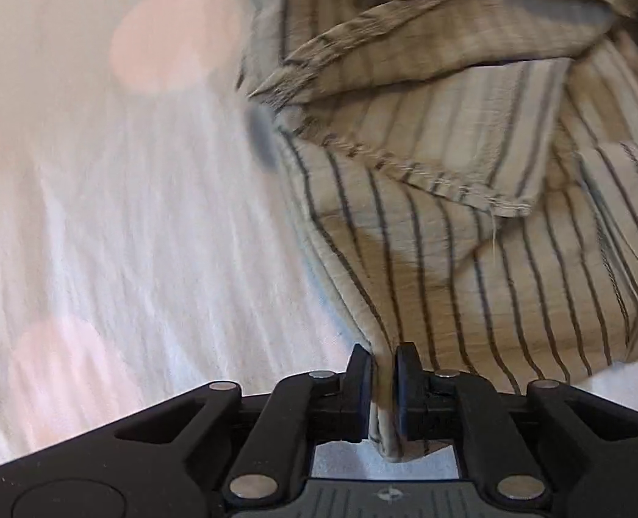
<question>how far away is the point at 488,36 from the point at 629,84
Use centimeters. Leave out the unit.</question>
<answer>8.0</answer>
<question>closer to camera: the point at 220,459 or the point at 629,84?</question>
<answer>point at 220,459</answer>
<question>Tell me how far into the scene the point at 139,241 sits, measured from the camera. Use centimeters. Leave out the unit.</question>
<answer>18.2</answer>
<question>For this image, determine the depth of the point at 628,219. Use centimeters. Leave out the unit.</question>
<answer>15.1</answer>
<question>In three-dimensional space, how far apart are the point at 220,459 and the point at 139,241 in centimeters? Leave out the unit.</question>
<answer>12.8</answer>
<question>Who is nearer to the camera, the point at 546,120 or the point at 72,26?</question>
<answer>point at 546,120</answer>
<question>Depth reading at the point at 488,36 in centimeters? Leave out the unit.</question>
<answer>16.4</answer>
